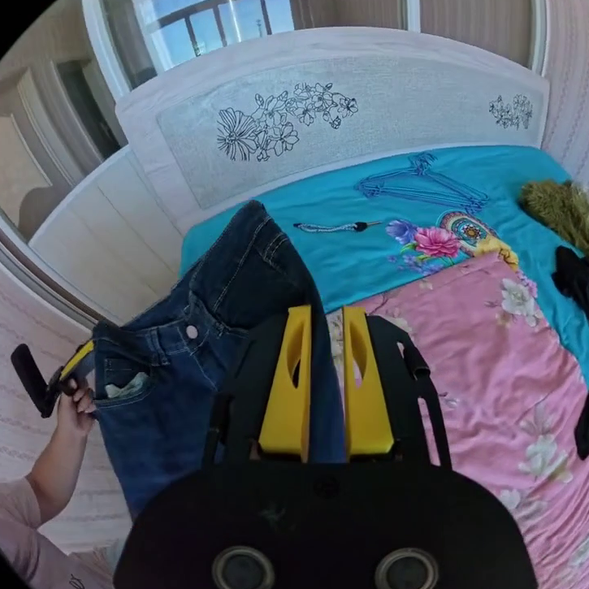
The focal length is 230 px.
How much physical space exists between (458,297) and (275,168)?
67.9cm

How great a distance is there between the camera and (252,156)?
0.67 m

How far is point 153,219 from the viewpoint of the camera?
2.890ft

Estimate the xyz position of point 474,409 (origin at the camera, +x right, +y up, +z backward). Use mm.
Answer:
(315, -205, -288)

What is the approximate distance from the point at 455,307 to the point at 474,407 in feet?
0.71

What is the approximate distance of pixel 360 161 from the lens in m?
0.75

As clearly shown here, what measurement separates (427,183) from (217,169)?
714mm

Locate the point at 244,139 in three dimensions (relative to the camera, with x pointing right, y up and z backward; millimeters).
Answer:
(-171, 482, -621)

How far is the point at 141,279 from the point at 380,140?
1.30 metres

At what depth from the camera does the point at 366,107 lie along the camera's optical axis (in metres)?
0.60

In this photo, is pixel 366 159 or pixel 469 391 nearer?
pixel 469 391

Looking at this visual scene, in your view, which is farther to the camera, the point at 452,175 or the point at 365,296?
the point at 452,175

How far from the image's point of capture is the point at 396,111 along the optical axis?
24.10 inches

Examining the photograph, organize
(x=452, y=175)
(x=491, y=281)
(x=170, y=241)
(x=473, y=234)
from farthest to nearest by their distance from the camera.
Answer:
(x=170, y=241), (x=452, y=175), (x=473, y=234), (x=491, y=281)

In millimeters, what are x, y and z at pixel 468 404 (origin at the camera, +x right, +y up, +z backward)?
(307, -197, -297)

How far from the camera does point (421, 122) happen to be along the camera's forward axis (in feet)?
2.11

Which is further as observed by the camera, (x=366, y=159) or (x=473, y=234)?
(x=366, y=159)

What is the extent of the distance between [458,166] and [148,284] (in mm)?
1590

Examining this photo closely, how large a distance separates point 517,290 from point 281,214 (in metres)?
0.70

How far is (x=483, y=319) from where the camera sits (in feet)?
1.21

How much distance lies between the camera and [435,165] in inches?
27.46

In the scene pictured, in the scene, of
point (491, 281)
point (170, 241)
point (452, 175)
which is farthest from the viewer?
point (170, 241)

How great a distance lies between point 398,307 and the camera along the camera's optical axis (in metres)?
0.45
